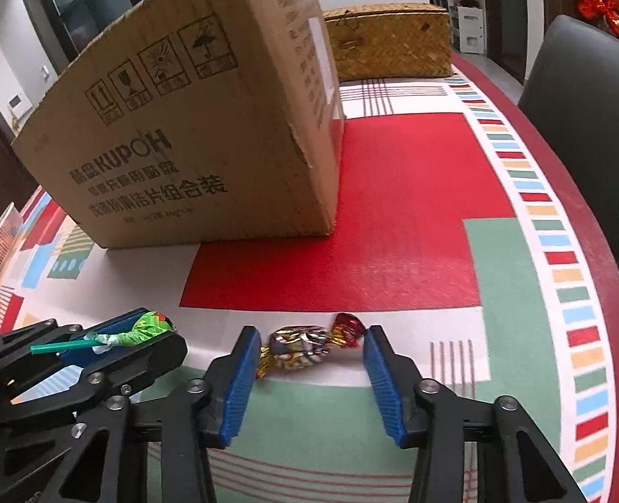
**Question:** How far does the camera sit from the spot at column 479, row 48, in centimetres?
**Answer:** Its depth is about 213.8 centimetres.

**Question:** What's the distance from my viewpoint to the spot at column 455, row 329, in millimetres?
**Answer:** Close to 117 millimetres.

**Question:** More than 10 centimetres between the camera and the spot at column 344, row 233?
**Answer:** yes

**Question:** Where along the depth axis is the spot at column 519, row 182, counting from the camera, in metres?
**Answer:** The spot at column 519, row 182 sits about 0.155 metres away.

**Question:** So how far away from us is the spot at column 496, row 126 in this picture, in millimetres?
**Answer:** Estimated at 196 millimetres.

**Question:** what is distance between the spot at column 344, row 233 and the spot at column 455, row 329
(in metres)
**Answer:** The distance is about 0.084 metres.

